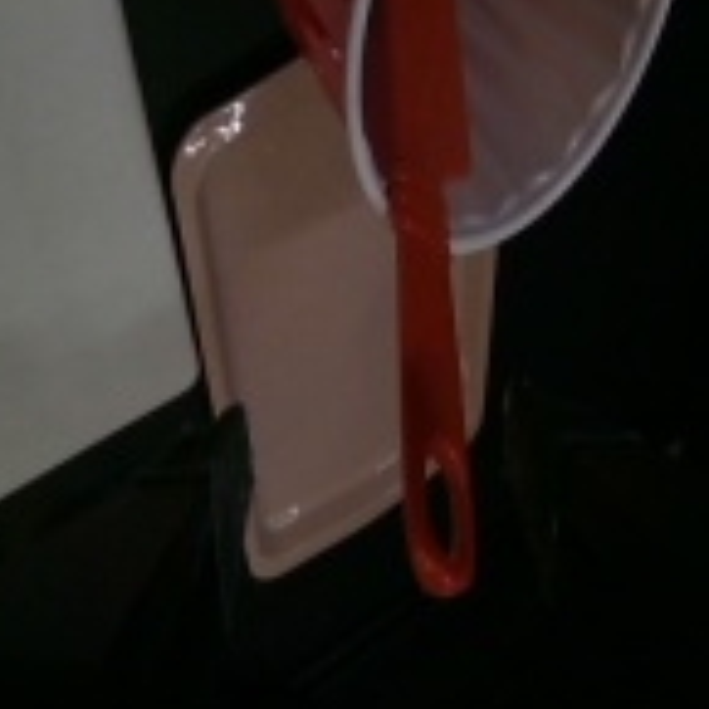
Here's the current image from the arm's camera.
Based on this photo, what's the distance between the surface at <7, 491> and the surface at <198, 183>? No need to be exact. They're about 120 mm apart.
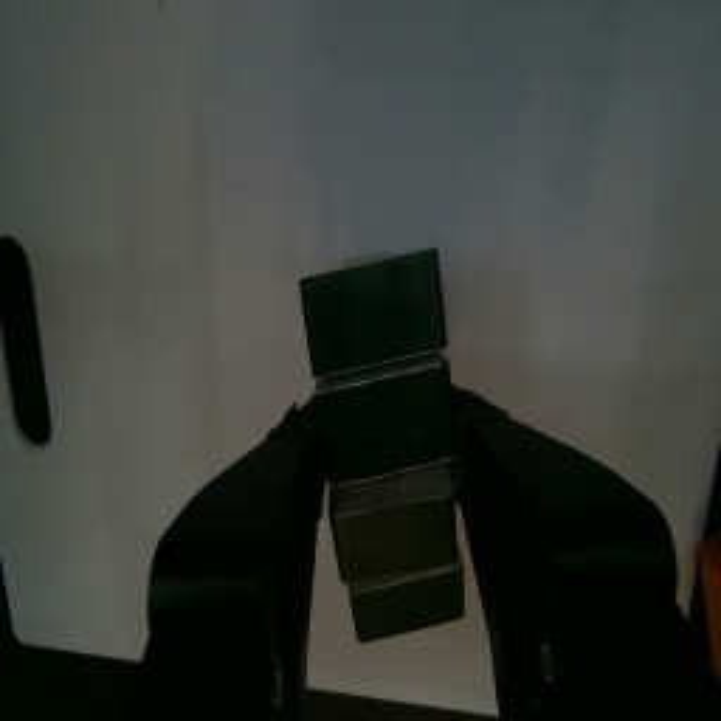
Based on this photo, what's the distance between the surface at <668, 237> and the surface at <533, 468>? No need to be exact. They're about 126 mm apart.
